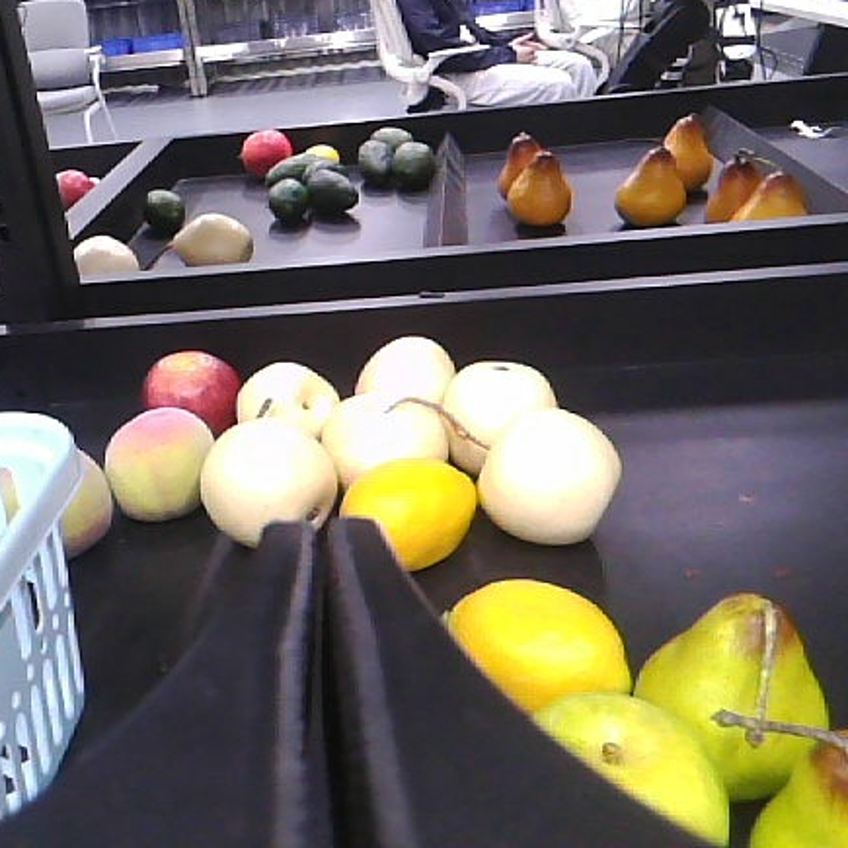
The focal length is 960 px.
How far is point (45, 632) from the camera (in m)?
0.432
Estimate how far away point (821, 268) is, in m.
0.763
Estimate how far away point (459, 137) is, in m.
1.524
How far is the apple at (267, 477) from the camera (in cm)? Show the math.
Real size ~ 8.3 cm
Opposite edges: (201, 497), (330, 460)
Size in pixels = sqrt((330 - 201)**2 + (497 - 460)**2) = 134 px
Distance = focal length * real size / size in pixels = 960 * 8.3 / 134 = 59.5 cm
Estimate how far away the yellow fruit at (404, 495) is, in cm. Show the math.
Real size ~ 6.6 cm
Opposite edges: (372, 468), (458, 541)
Size in pixels = sqrt((458 - 372)**2 + (541 - 468)**2) = 113 px
Distance = focal length * real size / size in pixels = 960 * 6.6 / 113 = 56.1 cm
